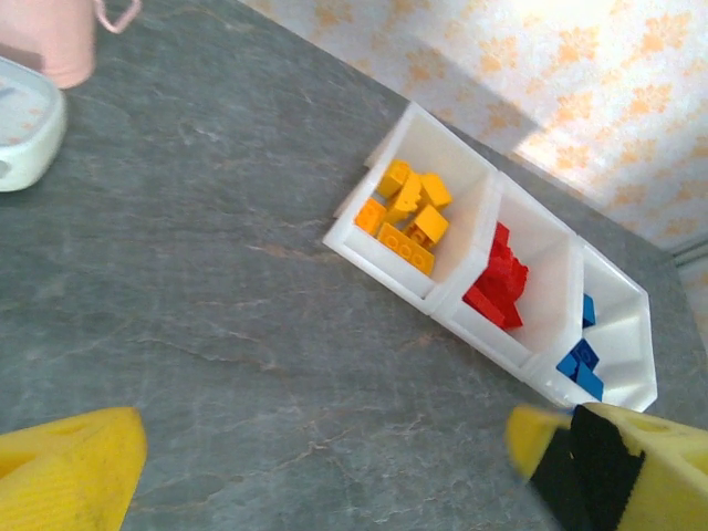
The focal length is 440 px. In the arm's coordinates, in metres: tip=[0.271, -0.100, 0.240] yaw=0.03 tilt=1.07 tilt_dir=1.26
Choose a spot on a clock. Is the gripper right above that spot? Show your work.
Clock: at (33, 105)
Where the gripper would land: (164, 485)
Gap right in the image ≈ -0.136 m
Gap up in the image ≈ 0.225 m
Image right, in the arm's axes = (cos(yaw), sin(yaw)) = (cos(0.03), sin(0.03)) = (1.000, 0.030)
Image up, in the arm's axes = (-sin(yaw), cos(yaw)) = (-0.030, 1.000)
Move = gap right × image right + gap up × image up = -0.136 × (1.000, 0.030) + 0.225 × (-0.030, 1.000) = (-0.143, 0.221) m
New position = tip + move = (0.271, -0.100) + (-0.143, 0.221) = (0.128, 0.121) m
Distance to move = √((-0.143)² + 0.221²) = 0.263 m
Lined up (within 0.02 m)? 0.263 ≥ 0.02, so no
